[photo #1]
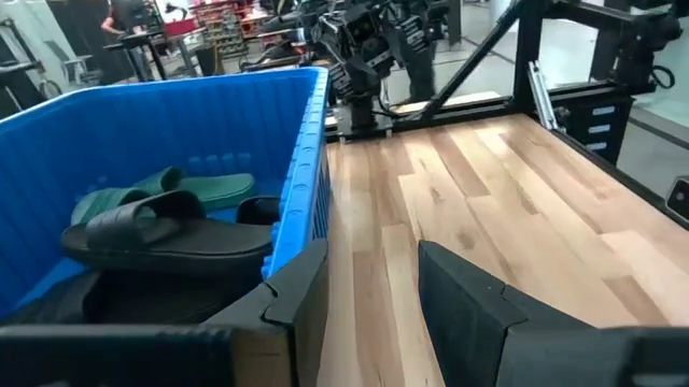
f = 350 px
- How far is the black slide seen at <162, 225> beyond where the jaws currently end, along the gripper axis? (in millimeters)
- 260 millimeters.
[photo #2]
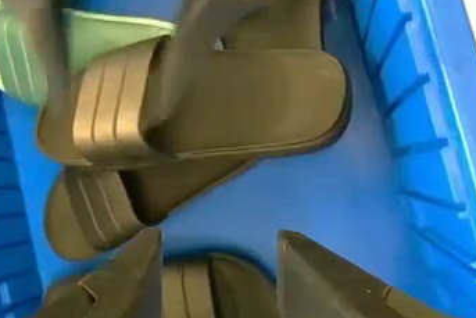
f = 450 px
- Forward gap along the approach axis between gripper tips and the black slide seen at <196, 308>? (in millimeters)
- 243 millimeters.
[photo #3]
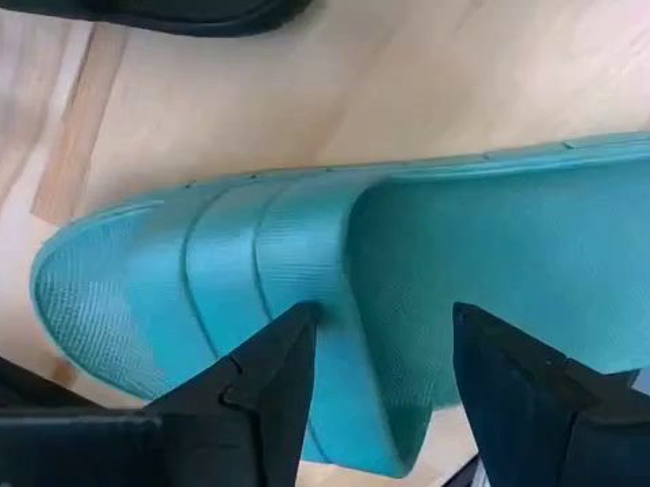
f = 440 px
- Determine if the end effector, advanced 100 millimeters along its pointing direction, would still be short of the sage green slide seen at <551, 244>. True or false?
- False.
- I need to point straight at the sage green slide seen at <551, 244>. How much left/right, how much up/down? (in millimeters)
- Right: 63 millimeters, then up: 2 millimeters.
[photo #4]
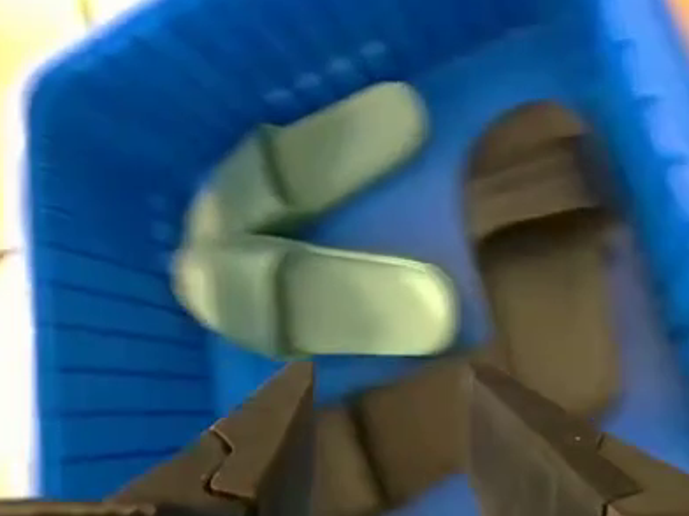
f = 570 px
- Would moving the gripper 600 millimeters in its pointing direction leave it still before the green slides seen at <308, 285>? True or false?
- False.
